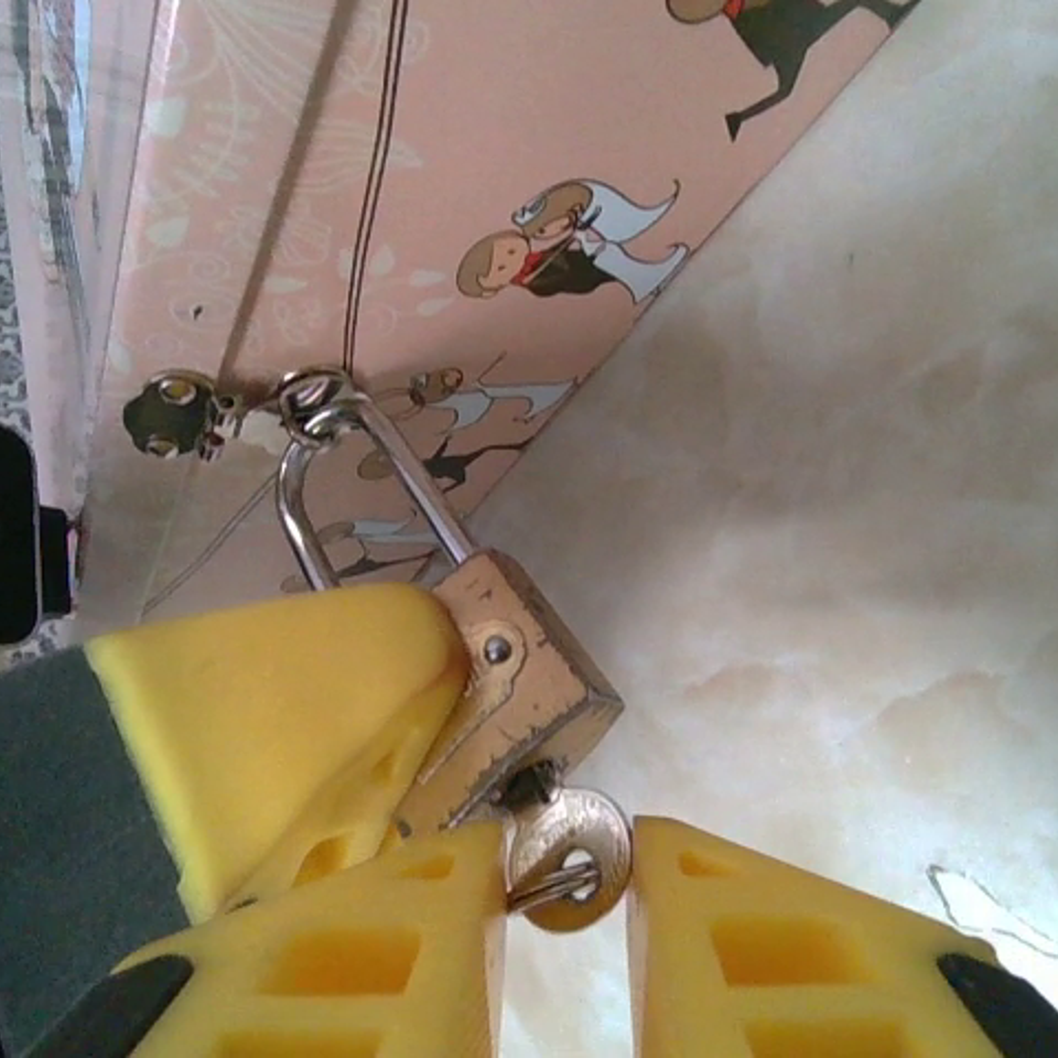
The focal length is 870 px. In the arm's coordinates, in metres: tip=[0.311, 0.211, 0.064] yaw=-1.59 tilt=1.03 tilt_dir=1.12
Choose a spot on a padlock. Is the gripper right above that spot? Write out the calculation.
Padlock: at (519, 684)
Going straight down, the gripper lands at: (566, 866)
Error right in the picture: about -0.009 m
Error up in the picture: about 0.018 m
Picture right, in the arm's axes = (cos(yaw), sin(yaw)) = (cos(-1.59), sin(-1.59)) = (-0.019, -1.000)
Picture up, in the arm's axes = (-sin(yaw), cos(yaw)) = (1.000, -0.019)
Move = error right * picture right + error up * picture up = -0.009 * (-0.019, -1.000) + 0.018 * (1.000, -0.019) = (0.018, 0.009) m
New position = tip + move = (0.311, 0.211) + (0.018, 0.009) = (0.329, 0.220) m
Distance to move = sqrt(0.018^2 + 0.009^2) = 0.02012 m
Lined up (within 0.02 m)? 0.02012 >= 0.02, so no
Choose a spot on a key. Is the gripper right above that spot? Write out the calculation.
Key: at (571, 851)
Going straight down, the gripper lands at: (566, 866)
Error right in the picture: about 0.001 m
Error up in the picture: about 0.002 m
Picture right, in the arm's axes = (cos(yaw), sin(yaw)) = (cos(-1.59), sin(-1.59)) = (-0.019, -1.000)
Picture up, in the arm's axes = (-sin(yaw), cos(yaw)) = (1.000, -0.019)
Move = error right * picture right + error up * picture up = 0.001 * (-0.019, -1.000) + 0.002 * (1.000, -0.019) = (0.002, -0.001) m
New position = tip + move = (0.311, 0.211) + (0.002, -0.001) = (0.313, 0.210) m
Distance to move = sqrt(0.002^2 + (-0.001)^2) = 0.002 m
Lined up (within 0.02 m)? 0.002 < 0.02, so yes
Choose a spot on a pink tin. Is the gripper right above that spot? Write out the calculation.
Pink tin: at (406, 221)
Going straight down, the gripper lands at: (566, 866)
Error right in the picture: about -0.034 m
Error up in the picture: about 0.075 m
Picture right, in the arm's axes = (cos(yaw), sin(yaw)) = (cos(-1.59), sin(-1.59)) = (-0.019, -1.000)
Picture up, in the arm's axes = (-sin(yaw), cos(yaw)) = (1.000, -0.019)
Move = error right * picture right + error up * picture up = -0.034 * (-0.019, -1.000) + 0.075 * (1.000, -0.019) = (0.076, 0.033) m
New position = tip + move = (0.311, 0.211) + (0.076, 0.033) = (0.387, 0.244) m
Distance to move = sqrt(0.076^2 + 0.033^2) = 0.083 m
Lined up (within 0.02 m)? 0.083 >= 0.02, so no
